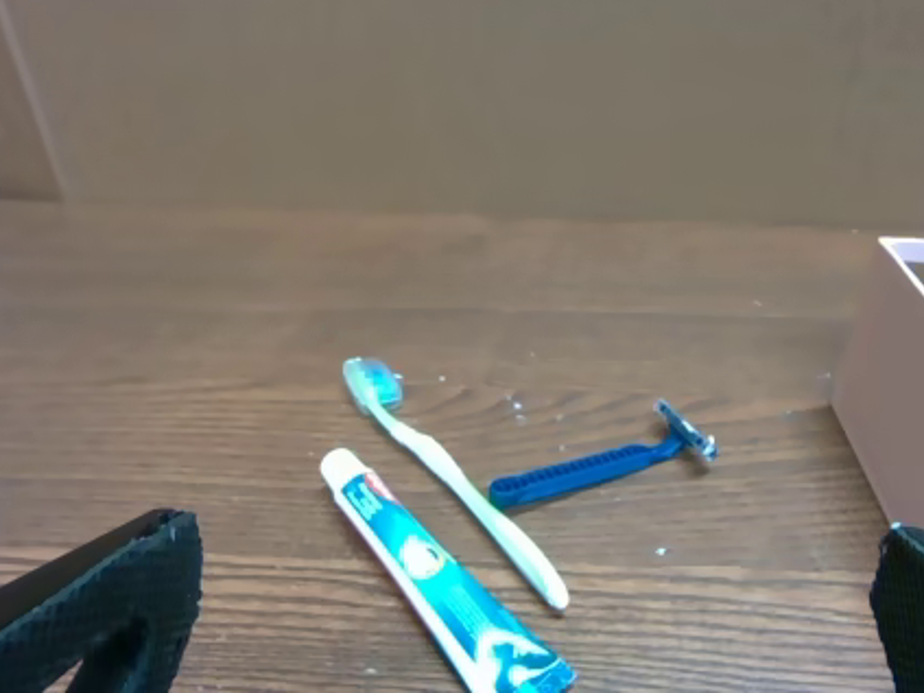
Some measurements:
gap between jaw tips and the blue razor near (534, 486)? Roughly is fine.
About 23cm
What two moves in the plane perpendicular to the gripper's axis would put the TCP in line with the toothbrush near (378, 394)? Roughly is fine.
Left 8cm / down 14cm
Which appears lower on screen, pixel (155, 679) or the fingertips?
Pixel (155, 679)
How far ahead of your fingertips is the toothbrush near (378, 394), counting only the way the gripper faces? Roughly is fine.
About 25cm
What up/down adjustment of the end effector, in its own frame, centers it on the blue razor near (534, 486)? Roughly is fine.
Down 15cm
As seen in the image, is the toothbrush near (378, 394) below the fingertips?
No
